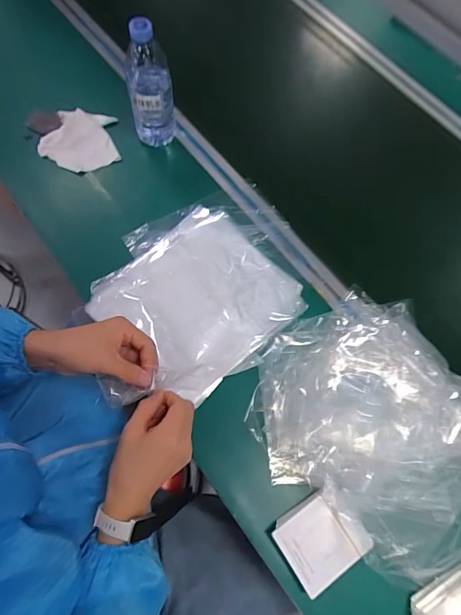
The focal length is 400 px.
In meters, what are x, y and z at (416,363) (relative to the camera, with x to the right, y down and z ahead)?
(0.257, 0.078, 0.550)

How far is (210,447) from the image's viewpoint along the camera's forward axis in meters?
0.555

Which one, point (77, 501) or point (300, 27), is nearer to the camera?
point (77, 501)

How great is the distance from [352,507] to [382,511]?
0.036 metres

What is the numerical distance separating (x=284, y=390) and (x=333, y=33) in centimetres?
78.0

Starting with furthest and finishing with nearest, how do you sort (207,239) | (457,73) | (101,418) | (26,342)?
(457,73) > (207,239) > (101,418) > (26,342)

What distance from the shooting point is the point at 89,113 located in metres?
0.724

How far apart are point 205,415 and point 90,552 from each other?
215 mm

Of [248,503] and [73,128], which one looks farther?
[73,128]

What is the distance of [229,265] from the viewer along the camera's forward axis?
2.076ft

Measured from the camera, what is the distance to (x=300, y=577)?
1.527 feet

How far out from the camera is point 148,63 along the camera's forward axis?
61.5 cm

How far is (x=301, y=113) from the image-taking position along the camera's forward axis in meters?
1.100

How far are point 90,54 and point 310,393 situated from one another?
31.28 inches

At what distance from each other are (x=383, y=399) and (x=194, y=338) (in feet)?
0.915

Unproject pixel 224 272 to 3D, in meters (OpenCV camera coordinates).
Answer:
(-0.010, -0.056, 0.630)

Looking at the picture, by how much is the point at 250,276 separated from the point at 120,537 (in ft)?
1.280

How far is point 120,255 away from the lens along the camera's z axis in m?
0.634

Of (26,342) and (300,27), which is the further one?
(300,27)

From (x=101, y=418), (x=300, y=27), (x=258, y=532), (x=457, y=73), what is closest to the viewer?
(x=258, y=532)

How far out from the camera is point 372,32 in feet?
2.775

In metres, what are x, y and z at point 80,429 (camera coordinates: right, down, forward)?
(-0.201, 0.163, 0.532)

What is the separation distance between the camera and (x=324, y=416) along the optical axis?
53.7cm
